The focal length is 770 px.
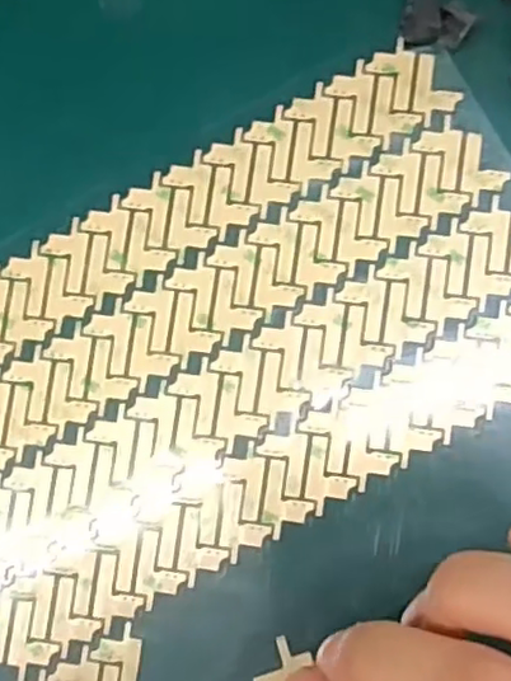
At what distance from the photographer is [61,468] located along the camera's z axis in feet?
0.894

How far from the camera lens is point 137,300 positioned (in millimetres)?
277

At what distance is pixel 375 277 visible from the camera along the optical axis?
0.271m

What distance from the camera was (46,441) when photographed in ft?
0.902

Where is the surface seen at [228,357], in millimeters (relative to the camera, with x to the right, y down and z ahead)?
(-9, 6, 271)

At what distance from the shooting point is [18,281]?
0.936 ft

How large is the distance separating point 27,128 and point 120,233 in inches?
2.00

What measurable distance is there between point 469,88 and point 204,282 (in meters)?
0.117

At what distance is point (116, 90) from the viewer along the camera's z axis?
0.288 metres

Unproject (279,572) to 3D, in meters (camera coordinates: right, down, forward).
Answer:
(0.008, 0.079, 0.257)

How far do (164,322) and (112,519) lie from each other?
0.232ft

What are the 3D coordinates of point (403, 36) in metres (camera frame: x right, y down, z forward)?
(0.053, -0.108, 0.281)

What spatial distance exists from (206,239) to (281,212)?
0.092ft

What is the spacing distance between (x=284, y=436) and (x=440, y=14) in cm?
15.9

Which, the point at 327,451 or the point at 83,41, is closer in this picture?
the point at 327,451

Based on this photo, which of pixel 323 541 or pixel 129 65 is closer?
pixel 323 541

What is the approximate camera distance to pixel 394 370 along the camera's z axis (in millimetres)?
265

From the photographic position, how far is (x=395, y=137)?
27.7 centimetres

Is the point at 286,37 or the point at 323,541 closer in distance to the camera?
the point at 323,541

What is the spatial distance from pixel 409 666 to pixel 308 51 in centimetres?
22.1

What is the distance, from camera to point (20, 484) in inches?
10.78
